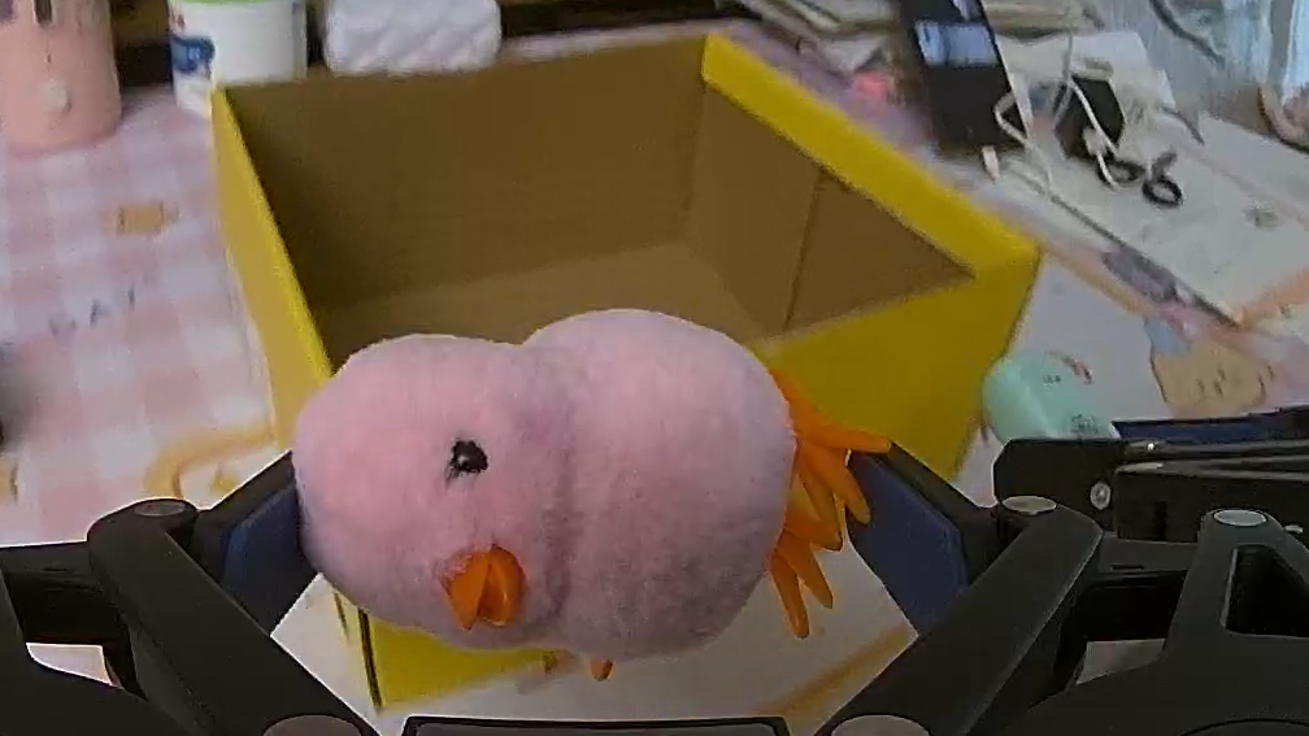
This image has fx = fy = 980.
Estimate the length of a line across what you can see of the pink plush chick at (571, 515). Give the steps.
Real size ≈ 4.7 cm
Endpoints: (542, 646), (618, 311)
Size in the image = √((618 - 542)² + (646 - 311)²) = 344 px
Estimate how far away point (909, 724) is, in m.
0.061
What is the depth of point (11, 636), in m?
0.066
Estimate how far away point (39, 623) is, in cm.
8.2
